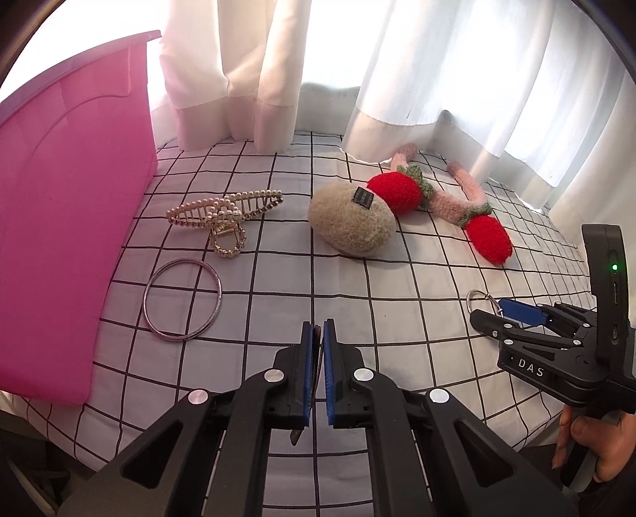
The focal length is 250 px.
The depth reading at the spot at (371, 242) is 19.0 cm.
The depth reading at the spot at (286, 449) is 12.1 cm.
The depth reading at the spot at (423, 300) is 19.7 cm.
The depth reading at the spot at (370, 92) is 22.5 cm.
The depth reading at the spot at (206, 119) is 26.0 cm.
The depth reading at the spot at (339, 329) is 17.3 cm.
